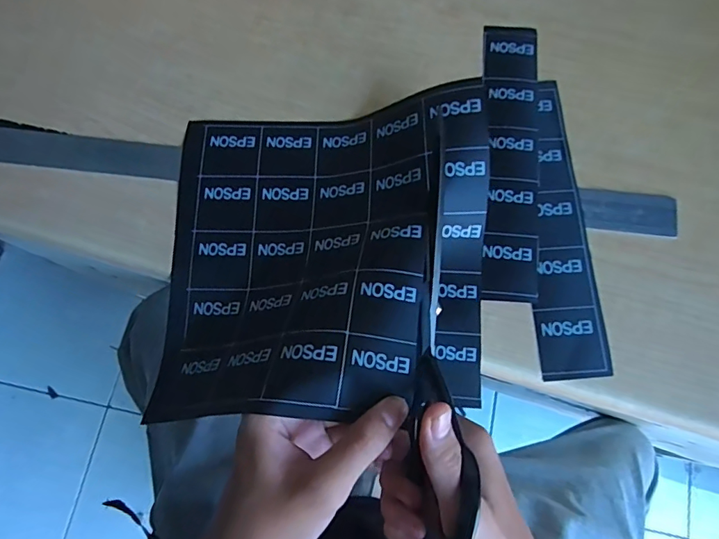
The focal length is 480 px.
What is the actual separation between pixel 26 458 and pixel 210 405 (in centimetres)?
114.5

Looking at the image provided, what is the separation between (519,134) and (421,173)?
92 millimetres

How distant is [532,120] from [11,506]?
52.87 inches

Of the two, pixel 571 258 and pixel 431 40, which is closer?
pixel 571 258

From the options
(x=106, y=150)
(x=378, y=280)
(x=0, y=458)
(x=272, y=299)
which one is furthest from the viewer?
(x=0, y=458)

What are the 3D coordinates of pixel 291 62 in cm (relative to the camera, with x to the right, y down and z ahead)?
(-5.1, -15.4, 35.7)

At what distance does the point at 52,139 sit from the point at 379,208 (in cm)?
24.5

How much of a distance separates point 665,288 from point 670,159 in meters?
0.09

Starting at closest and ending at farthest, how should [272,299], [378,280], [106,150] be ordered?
[378,280] → [272,299] → [106,150]

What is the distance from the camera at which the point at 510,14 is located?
0.36 metres

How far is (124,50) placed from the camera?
1.180ft

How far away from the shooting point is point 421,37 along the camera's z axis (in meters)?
0.36

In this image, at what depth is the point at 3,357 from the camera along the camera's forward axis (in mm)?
1071

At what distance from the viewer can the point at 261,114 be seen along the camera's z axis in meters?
0.35

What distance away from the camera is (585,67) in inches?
13.89

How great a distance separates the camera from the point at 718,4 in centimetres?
36.6

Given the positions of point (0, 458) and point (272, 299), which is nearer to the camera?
point (272, 299)

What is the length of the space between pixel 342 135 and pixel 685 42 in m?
0.27

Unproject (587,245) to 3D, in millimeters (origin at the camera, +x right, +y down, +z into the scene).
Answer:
(150, -16, 315)

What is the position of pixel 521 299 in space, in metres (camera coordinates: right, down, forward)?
(0.104, 0.019, 0.309)

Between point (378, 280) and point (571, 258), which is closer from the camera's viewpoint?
point (378, 280)

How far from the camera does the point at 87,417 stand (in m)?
1.16

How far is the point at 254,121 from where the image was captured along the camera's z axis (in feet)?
1.14
